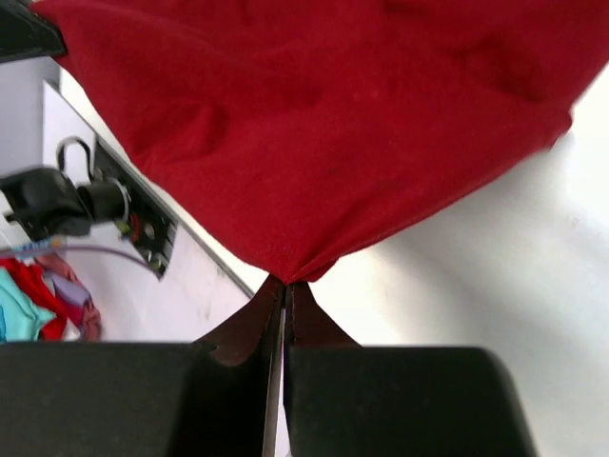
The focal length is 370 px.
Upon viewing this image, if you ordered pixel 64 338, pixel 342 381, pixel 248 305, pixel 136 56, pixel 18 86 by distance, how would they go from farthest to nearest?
1. pixel 64 338
2. pixel 18 86
3. pixel 136 56
4. pixel 248 305
5. pixel 342 381

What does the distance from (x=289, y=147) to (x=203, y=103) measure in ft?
0.18

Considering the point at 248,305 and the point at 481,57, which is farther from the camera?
the point at 481,57

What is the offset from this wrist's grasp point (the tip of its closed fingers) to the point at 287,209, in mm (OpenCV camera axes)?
(-1, -28, 19)

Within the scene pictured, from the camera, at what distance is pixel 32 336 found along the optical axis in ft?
2.25

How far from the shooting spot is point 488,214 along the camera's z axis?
0.26 m

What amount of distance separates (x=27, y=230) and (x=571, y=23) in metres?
0.55

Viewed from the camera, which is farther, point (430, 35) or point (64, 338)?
point (64, 338)

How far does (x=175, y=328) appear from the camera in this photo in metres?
0.56

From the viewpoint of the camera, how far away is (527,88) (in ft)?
0.70

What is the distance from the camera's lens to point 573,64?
0.20 meters

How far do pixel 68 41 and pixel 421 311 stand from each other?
1.000ft

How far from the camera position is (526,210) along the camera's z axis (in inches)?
9.72

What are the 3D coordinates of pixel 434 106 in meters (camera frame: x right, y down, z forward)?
(0.076, -0.075, 0.217)

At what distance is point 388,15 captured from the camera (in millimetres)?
229

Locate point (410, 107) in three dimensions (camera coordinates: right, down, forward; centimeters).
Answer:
(6.3, -7.5, 22.0)

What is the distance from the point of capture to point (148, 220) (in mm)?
538

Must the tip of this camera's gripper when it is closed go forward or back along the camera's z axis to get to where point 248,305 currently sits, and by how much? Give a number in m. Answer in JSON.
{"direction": "back", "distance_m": 0.046}

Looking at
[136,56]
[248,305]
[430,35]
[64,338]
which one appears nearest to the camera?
[248,305]

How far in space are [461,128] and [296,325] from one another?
0.564 feet

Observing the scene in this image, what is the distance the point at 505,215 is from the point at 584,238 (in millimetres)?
47

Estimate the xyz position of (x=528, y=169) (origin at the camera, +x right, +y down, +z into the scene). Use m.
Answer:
(0.146, -0.042, 0.241)

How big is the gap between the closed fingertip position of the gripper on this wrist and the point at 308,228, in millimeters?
22

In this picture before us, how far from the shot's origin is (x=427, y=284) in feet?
0.99

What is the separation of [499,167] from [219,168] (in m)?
0.15

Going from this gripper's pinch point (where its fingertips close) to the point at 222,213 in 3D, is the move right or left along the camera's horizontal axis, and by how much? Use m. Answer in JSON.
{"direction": "left", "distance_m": 0.033}

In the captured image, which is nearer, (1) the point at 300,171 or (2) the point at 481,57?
(1) the point at 300,171
